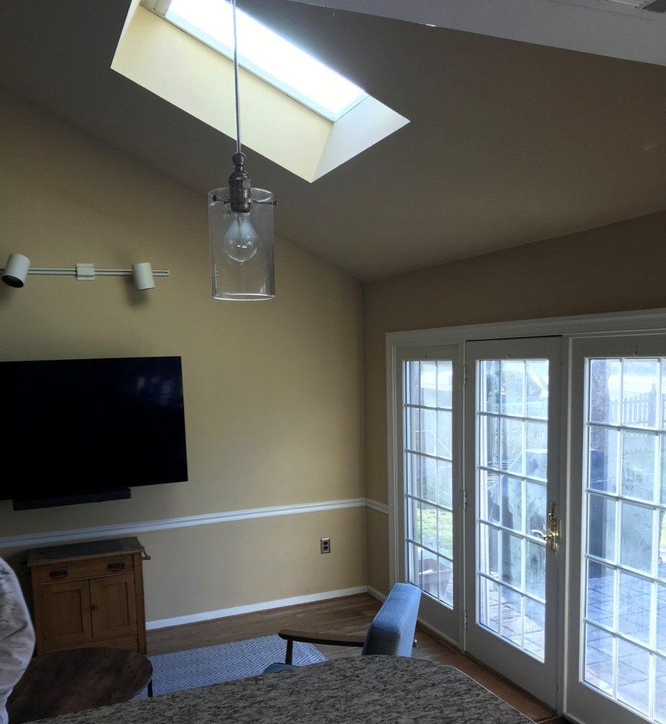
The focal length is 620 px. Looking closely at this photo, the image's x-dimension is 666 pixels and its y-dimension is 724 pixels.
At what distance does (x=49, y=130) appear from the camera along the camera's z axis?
3.81 m

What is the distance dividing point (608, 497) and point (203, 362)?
264 cm

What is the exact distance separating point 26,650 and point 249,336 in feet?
9.63

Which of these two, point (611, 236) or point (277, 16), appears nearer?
point (277, 16)

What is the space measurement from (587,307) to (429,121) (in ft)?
3.70

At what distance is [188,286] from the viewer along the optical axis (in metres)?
4.16

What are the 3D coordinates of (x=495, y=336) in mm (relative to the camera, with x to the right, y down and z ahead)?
(892, -139, 3391)

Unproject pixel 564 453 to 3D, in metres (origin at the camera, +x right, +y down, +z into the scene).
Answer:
(1.11, 0.44, 2.97)

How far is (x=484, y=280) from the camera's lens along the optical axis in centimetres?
347

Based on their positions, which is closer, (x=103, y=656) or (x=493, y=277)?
(x=103, y=656)

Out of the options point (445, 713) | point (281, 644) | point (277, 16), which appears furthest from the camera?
point (281, 644)

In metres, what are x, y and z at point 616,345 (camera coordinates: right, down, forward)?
(1.23, -0.07, 2.68)

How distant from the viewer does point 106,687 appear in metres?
2.62

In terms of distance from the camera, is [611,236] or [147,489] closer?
[611,236]

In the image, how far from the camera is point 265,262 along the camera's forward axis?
1479 mm

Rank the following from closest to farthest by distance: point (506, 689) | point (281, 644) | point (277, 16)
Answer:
point (277, 16)
point (506, 689)
point (281, 644)

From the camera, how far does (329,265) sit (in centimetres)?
459

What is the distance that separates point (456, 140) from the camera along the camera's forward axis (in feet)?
8.12

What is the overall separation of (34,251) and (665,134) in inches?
135

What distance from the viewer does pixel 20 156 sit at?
3.77 metres

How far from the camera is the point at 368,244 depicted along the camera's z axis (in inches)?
154

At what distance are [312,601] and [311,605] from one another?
59mm

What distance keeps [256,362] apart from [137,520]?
1320 millimetres
